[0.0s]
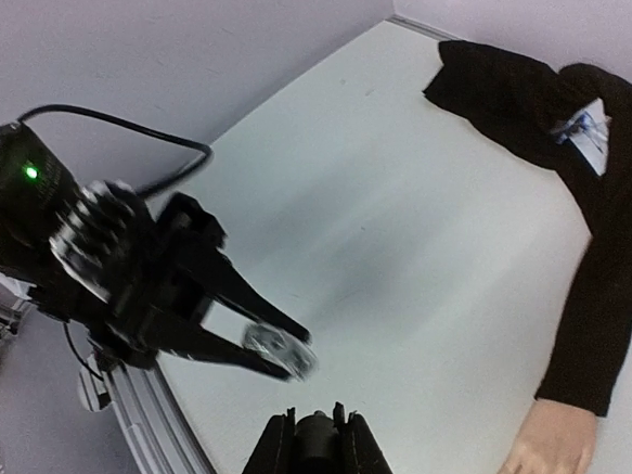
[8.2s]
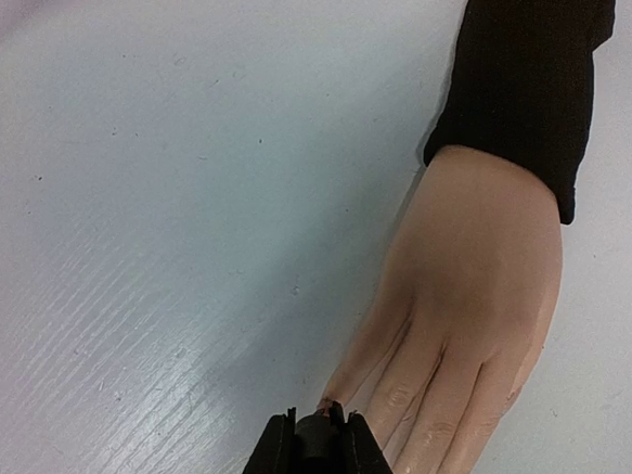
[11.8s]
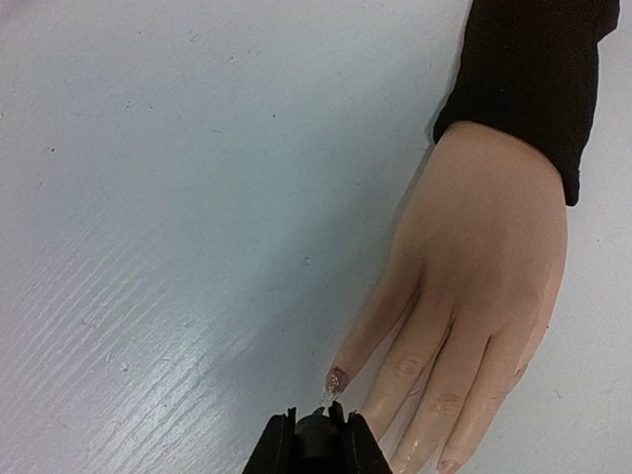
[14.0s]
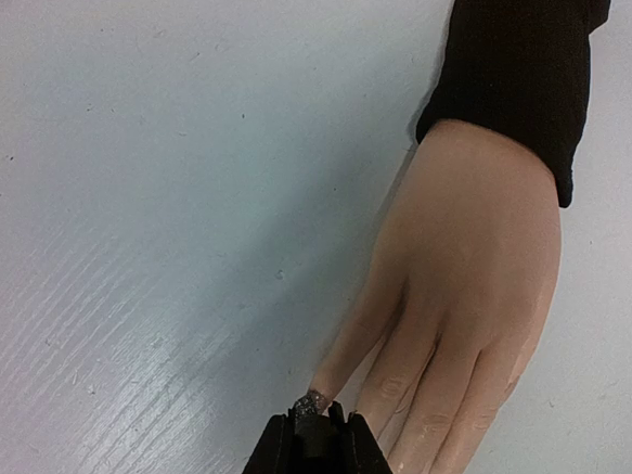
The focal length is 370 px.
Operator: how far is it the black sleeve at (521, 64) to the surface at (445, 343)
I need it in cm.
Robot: 11.6 cm
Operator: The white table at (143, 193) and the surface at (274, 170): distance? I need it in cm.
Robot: 5.3 cm
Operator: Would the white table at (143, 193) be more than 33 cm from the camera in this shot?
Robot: no
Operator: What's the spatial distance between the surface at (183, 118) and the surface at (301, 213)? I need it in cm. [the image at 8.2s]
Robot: 6.9 cm
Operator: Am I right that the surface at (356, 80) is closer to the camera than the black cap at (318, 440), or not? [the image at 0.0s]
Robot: no
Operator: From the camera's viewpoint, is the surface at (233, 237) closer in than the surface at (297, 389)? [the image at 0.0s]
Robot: no
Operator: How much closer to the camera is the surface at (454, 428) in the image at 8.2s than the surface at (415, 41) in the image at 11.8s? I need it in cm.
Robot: 4.8 cm
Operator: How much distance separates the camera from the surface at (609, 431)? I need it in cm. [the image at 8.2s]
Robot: 15.9 cm
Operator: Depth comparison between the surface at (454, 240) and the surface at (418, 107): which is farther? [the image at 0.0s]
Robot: the surface at (418, 107)
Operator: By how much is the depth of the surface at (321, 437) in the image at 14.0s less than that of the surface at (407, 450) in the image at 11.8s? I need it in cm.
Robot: 5.2 cm
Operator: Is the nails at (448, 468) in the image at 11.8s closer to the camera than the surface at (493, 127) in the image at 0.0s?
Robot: yes
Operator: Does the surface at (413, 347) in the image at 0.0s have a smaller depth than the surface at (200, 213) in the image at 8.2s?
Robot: no
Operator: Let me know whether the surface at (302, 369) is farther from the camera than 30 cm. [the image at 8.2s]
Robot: no
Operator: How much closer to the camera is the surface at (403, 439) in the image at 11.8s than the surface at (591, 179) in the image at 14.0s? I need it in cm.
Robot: 4.2 cm
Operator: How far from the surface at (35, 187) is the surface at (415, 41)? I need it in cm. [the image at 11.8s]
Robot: 20.5 cm
